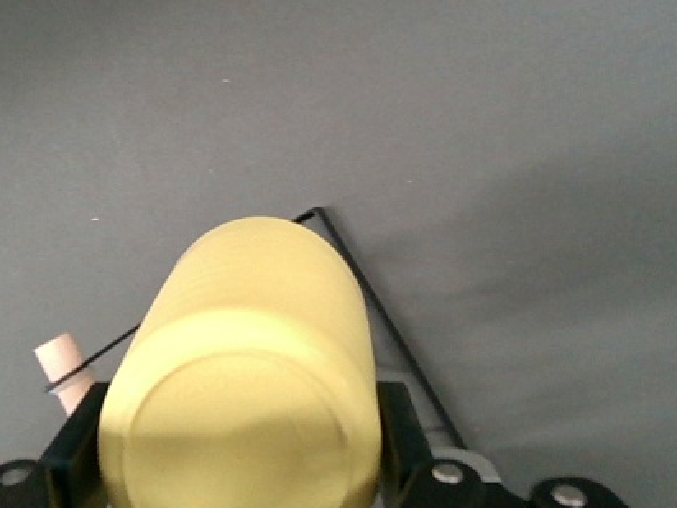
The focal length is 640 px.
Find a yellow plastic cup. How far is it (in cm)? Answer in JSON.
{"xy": [237, 433], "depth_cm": 12.6}
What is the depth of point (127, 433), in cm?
12.7
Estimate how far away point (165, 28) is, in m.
0.38
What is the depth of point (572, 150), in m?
0.33
